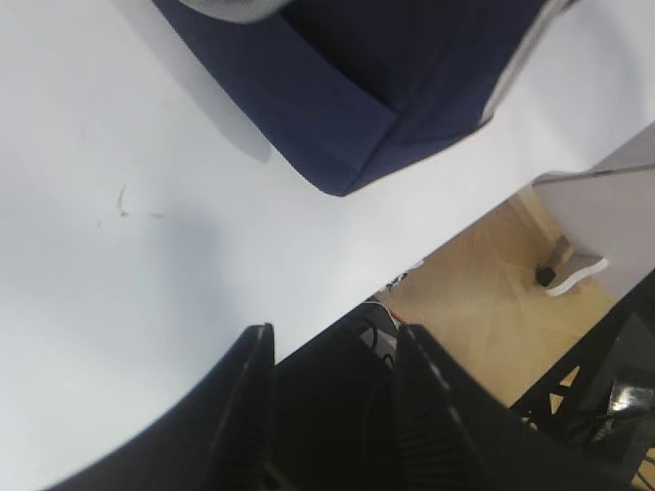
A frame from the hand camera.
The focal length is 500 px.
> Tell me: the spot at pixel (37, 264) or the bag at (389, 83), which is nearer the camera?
The bag at (389, 83).
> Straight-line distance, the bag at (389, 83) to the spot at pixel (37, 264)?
24.7cm.
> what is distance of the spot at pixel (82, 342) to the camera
32.5cm.
